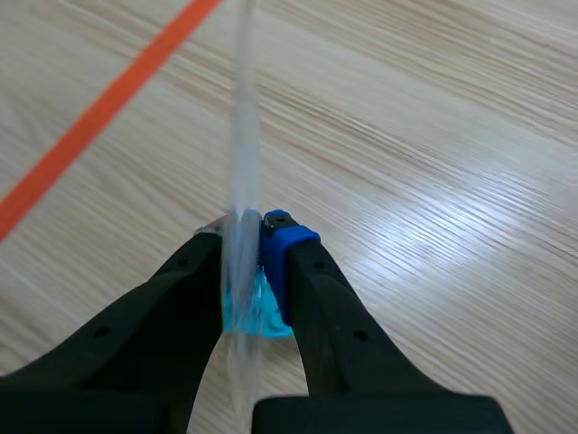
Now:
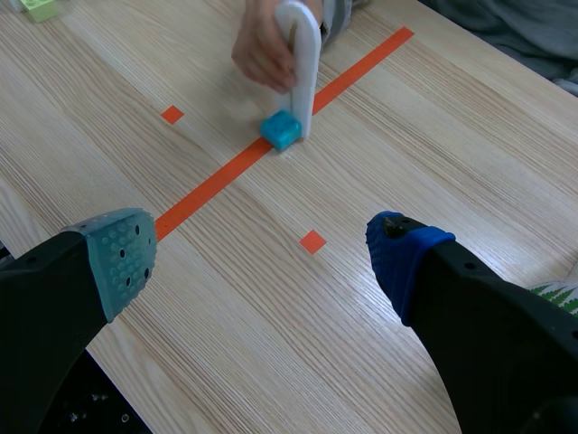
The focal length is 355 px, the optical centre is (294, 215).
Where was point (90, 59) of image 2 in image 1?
out of view
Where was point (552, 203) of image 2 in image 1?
[563, 179]
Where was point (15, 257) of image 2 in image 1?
out of view
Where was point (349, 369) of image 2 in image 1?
out of view
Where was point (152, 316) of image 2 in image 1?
out of view
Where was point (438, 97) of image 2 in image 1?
[336, 29]
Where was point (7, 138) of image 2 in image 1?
out of view
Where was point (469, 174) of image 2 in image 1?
[405, 157]
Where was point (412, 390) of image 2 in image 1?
out of view
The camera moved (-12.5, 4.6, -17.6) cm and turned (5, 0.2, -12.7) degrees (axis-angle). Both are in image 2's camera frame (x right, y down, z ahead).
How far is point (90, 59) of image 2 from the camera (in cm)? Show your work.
Same point in image 1: out of view, so can't triangulate
Estimated depth: about 42.8 cm
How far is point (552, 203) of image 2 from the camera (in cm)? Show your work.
Same point in image 1: (563, 179)
Lens distortion: too large to triangulate
Estimated depth: about 38.7 cm
